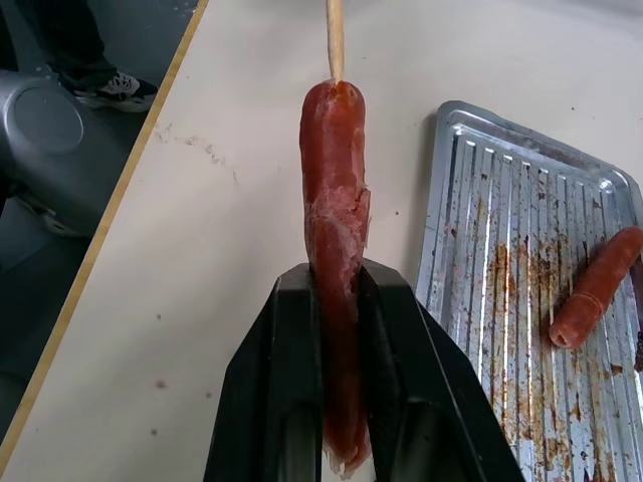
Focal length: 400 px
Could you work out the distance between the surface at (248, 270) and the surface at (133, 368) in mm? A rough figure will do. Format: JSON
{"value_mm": 63}
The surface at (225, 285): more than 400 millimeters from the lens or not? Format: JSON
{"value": false}
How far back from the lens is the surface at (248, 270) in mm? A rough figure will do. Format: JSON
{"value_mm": 188}
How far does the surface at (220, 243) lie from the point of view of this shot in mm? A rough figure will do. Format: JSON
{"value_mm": 192}
